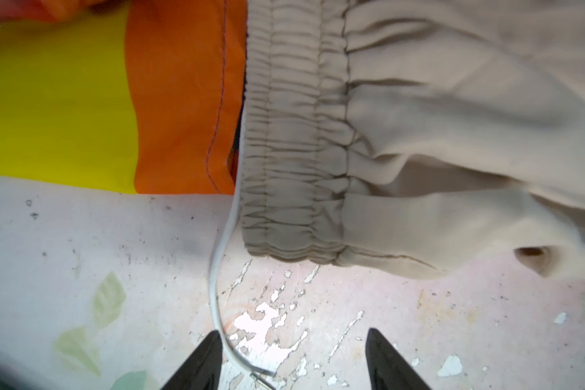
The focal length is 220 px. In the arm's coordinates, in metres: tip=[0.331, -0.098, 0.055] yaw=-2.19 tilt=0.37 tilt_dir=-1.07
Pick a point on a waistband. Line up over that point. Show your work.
Waistband: at (292, 135)
Going straight down, the gripper lands at: (278, 284)
Error right in the image ≈ 0.003 m
Error up in the image ≈ 0.080 m
Image right, in the arm's axes = (cos(yaw), sin(yaw)) = (cos(-2.19), sin(-2.19)) = (-0.580, -0.814)
Image up, in the arm's axes = (-sin(yaw), cos(yaw)) = (0.814, -0.580)
Move = error right × image right + error up × image up = 0.003 × (-0.580, -0.814) + 0.080 × (0.814, -0.580) = (0.063, -0.049) m
New position = tip + move = (0.331, -0.098) + (0.063, -0.049) = (0.394, -0.147) m
Length of the move = √(0.063² + (-0.049)²) = 0.080 m
Already lined up (within 0.02 m)? 0.080 ≥ 0.02, so no
